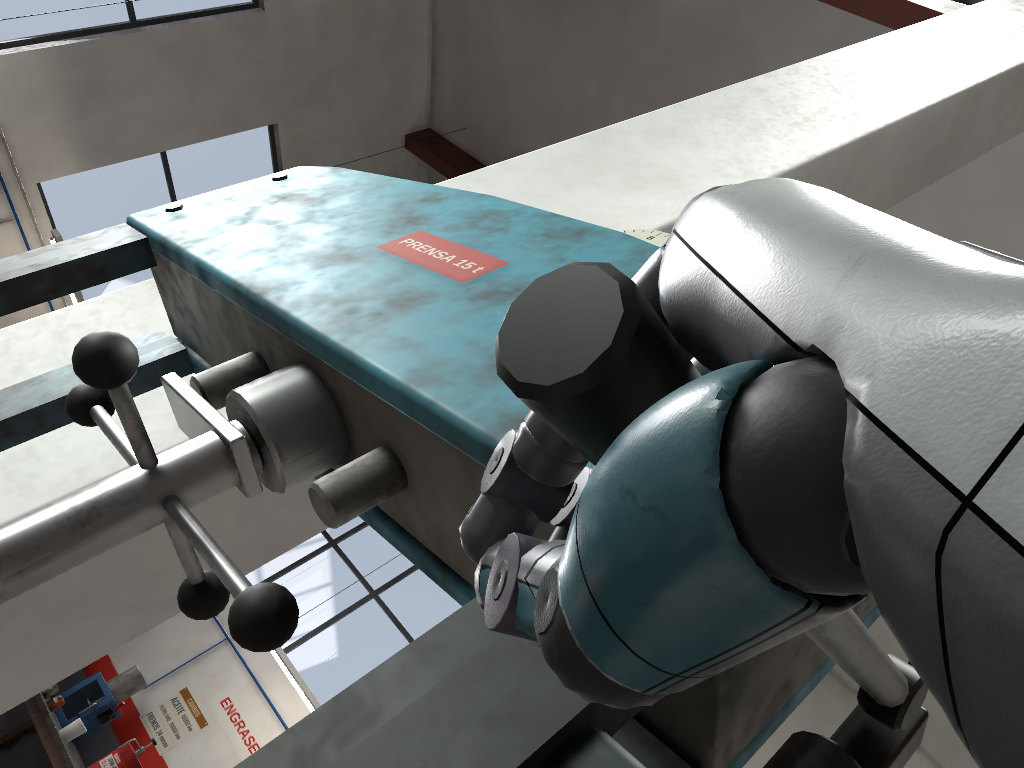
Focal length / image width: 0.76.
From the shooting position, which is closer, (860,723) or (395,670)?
(395,670)

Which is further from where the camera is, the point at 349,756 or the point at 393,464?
the point at 393,464

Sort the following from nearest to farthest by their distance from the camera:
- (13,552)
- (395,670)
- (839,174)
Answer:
(395,670) < (13,552) < (839,174)

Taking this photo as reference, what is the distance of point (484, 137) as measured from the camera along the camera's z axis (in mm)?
7147

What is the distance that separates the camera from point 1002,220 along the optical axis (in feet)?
13.589

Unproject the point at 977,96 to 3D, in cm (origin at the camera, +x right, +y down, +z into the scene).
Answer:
(165.5, -102.2, 278.9)

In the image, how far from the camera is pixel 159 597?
1.398 meters

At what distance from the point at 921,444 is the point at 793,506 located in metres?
0.017

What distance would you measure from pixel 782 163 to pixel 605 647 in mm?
2219

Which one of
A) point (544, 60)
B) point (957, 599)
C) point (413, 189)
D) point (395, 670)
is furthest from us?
point (544, 60)

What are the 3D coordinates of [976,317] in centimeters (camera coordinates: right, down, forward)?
(4.8, -0.7, 8.1)

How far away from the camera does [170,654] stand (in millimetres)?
6089

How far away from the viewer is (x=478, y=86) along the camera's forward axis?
6.921m

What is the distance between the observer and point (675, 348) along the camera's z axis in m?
0.150

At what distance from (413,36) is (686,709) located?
7.399 meters

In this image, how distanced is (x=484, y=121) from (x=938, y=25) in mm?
4480

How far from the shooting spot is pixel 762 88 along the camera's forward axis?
248.7 cm

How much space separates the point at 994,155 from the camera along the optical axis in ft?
13.273

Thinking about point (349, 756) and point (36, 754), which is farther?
point (36, 754)

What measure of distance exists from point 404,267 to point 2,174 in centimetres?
596.7

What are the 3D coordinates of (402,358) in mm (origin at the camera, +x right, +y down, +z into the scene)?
(-80, -19, 572)

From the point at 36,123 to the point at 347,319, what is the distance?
5.938 metres

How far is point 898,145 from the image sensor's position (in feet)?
8.358
